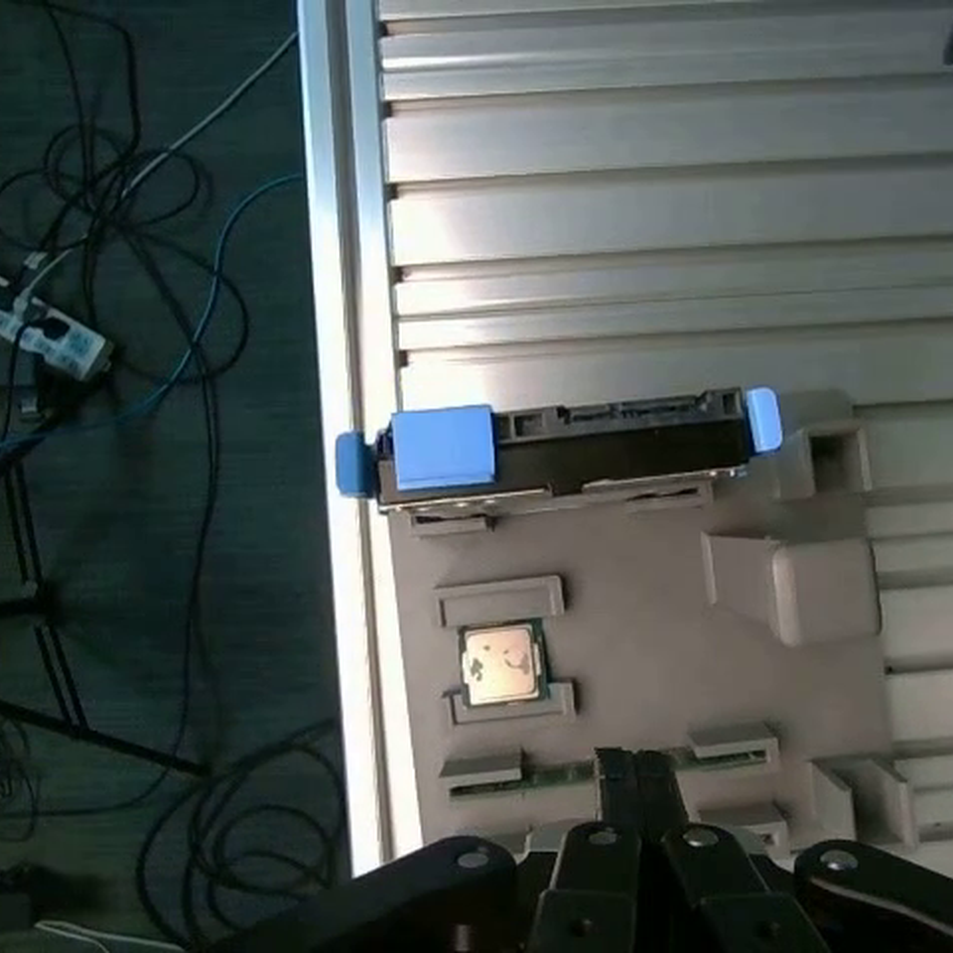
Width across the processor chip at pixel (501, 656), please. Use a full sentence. A gripper closing on the processor chip at pixel (501, 656) needs an opening of about 3.4 cm.
